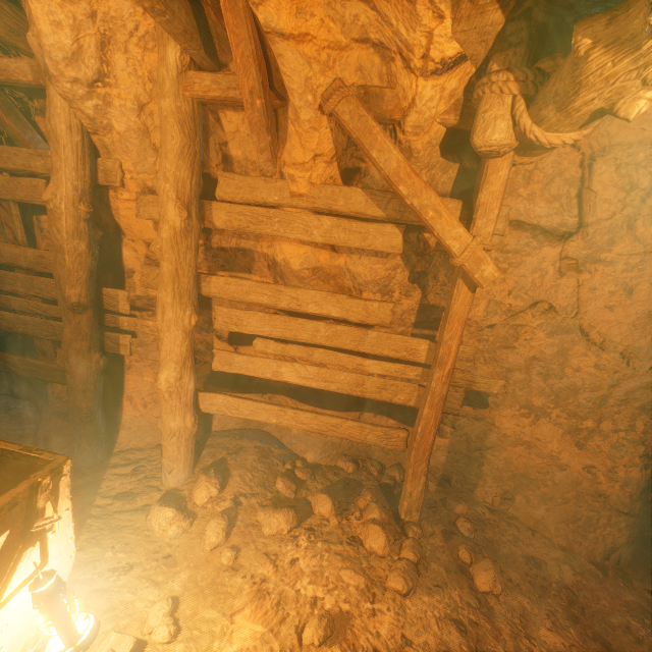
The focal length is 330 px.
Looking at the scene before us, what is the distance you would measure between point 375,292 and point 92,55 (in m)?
3.18

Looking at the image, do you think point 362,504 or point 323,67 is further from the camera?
point 362,504

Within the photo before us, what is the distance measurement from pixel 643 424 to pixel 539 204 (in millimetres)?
2422

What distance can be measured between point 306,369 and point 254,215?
162cm

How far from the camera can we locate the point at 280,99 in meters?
2.60

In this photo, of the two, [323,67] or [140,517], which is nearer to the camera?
[323,67]

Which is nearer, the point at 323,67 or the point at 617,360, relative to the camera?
the point at 323,67

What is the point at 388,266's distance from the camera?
3.34 metres

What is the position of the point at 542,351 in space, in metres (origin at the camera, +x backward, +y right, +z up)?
(-3.44, 2.28, -0.27)

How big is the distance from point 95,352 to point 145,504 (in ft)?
5.59

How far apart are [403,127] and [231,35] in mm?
1341

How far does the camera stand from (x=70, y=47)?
2615mm

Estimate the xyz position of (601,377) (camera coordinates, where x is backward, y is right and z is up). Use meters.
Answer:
(-3.31, 2.80, -0.52)

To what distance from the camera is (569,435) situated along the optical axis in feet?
11.4

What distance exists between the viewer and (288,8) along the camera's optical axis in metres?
2.02

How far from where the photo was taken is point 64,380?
388 centimetres

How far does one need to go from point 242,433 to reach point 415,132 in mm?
3993

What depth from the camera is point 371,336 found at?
3.25 m

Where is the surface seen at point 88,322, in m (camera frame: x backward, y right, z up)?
(-3.42, -2.50, 0.04)

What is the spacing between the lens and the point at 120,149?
310cm

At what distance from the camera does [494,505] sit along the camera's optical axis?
149 inches

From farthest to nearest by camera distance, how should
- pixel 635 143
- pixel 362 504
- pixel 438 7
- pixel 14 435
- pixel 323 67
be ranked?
pixel 14 435 → pixel 362 504 → pixel 635 143 → pixel 323 67 → pixel 438 7

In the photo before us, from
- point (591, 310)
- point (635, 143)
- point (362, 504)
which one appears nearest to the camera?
point (635, 143)
